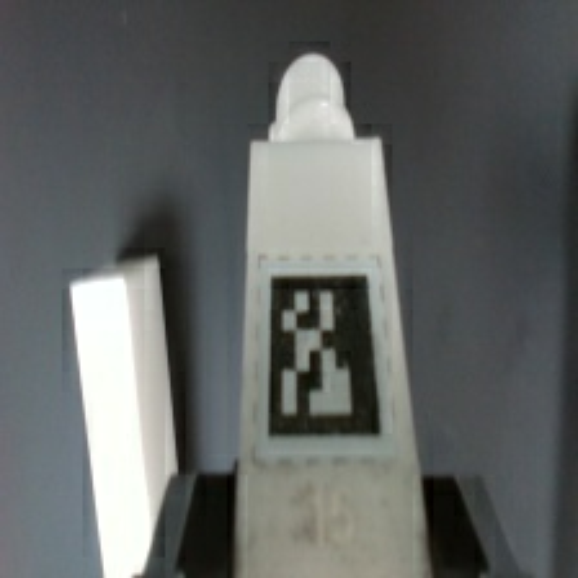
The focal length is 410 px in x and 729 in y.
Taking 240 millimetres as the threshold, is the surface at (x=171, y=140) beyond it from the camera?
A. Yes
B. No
B.
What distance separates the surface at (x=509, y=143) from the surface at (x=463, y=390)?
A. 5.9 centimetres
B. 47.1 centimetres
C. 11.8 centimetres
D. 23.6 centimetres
A.
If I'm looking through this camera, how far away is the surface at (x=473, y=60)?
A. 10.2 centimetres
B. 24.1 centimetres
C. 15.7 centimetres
C.
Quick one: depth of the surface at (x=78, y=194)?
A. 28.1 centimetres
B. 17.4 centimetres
B.
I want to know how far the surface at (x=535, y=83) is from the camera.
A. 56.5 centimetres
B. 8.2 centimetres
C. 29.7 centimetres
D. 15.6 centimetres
D.
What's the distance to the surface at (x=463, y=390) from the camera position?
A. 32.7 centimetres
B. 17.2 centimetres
B.
